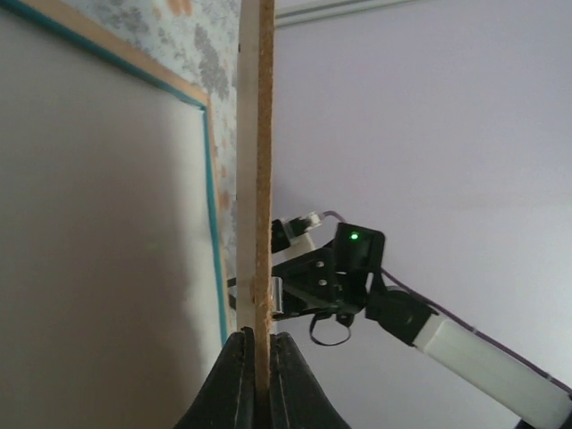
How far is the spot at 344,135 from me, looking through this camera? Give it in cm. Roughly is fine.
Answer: 80cm
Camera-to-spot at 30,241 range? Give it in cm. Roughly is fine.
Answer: 20cm
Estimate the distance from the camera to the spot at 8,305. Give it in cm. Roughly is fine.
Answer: 18cm
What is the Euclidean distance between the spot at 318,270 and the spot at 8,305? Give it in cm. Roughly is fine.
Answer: 33cm
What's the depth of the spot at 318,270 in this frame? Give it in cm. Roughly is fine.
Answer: 46cm
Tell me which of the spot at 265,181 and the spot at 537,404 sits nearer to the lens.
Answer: the spot at 265,181
